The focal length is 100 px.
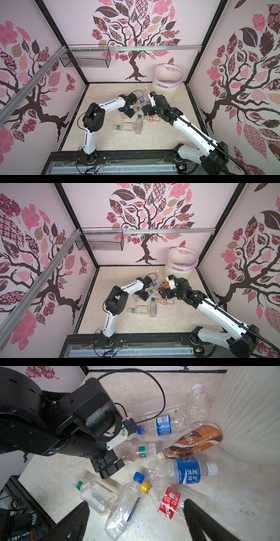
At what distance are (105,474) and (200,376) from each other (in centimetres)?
48.8

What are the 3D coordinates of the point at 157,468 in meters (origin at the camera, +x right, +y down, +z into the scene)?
(0.058, 0.049, 0.259)

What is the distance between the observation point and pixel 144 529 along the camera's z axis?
0.877 ft

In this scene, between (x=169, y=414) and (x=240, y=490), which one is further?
(x=169, y=414)

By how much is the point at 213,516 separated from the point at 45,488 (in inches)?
23.67

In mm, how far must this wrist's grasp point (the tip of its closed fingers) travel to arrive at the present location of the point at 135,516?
232

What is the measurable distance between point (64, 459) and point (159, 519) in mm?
447

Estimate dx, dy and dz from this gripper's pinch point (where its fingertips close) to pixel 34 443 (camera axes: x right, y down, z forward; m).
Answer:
(-0.122, -0.057, 0.025)

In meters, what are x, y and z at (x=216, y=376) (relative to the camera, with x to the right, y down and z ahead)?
(0.299, -0.251, 0.363)

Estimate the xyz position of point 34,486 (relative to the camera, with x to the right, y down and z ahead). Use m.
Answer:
(-0.457, 0.157, 0.443)

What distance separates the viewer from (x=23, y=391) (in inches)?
4.21

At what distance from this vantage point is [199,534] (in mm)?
77

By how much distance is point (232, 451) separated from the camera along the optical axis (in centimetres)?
25.8

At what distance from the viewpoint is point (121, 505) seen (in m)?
0.26

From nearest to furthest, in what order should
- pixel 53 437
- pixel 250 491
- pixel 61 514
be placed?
1. pixel 53 437
2. pixel 250 491
3. pixel 61 514

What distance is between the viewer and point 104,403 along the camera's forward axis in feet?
0.47

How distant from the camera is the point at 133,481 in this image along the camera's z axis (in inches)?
11.33

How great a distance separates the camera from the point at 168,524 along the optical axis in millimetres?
257

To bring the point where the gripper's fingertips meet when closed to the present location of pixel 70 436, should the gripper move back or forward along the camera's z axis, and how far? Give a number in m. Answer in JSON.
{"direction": "forward", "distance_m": 0.059}

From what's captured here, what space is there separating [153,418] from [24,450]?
11.73 inches

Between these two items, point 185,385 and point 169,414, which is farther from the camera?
point 185,385

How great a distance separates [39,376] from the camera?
0.50 meters

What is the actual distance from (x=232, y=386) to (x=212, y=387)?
22.0 cm

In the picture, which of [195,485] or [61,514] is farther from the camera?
[61,514]

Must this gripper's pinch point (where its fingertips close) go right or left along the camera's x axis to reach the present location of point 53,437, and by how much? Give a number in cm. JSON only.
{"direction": "left", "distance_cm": 10.4}

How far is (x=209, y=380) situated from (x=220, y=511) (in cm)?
40.9

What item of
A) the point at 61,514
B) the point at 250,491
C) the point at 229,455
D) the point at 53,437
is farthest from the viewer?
the point at 61,514
